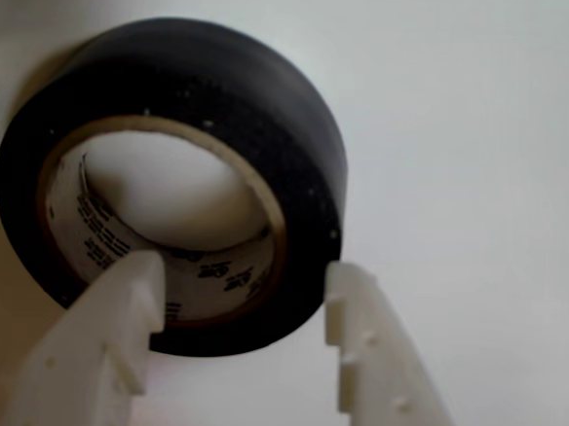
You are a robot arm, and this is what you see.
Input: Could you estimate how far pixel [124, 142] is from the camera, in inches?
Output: About 4.6 inches.
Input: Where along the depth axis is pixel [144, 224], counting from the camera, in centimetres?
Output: About 13.5 centimetres.
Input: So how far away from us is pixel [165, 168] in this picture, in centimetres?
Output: About 12.3 centimetres.
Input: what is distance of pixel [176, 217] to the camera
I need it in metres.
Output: About 0.134 metres.
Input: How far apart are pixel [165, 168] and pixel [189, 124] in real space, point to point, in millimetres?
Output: About 51 millimetres.
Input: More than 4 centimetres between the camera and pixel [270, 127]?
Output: Yes.
